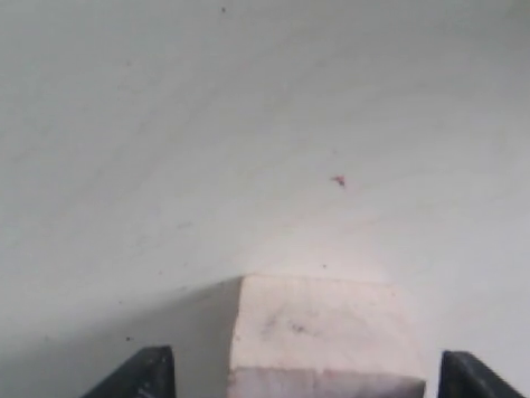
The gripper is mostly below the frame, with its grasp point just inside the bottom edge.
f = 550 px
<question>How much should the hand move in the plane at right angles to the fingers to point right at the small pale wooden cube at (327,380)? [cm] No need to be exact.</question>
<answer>Right by 0 cm, up by 1 cm.</answer>
